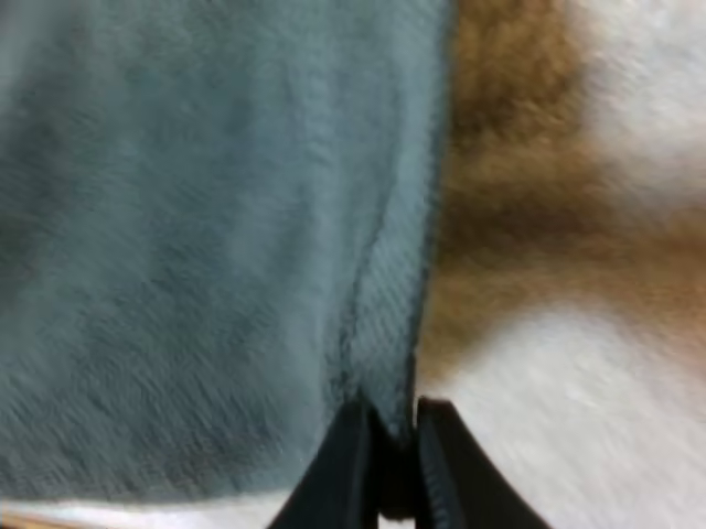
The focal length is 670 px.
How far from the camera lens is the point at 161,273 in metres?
0.201

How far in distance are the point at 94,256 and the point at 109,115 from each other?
4.4cm

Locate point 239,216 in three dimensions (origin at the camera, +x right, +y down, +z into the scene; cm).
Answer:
(-3.5, -1.7, 19.2)

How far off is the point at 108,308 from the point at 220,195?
4.9cm

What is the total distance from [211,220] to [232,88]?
0.125 ft

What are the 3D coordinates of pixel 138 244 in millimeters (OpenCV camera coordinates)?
(-67, -9, 204)

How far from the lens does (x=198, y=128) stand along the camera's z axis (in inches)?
7.73

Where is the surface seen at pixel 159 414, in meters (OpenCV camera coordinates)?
(-0.058, 0.041, 0.196)

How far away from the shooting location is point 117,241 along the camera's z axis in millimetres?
205

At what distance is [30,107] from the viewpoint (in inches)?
8.26

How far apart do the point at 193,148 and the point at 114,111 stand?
30mm

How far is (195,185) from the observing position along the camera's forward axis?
0.198 m

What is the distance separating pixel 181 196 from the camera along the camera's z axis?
0.657 ft

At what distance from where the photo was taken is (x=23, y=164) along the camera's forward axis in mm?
212

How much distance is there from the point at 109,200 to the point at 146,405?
0.064m

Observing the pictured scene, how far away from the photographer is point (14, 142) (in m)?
0.209

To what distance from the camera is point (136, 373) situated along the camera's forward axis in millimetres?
199
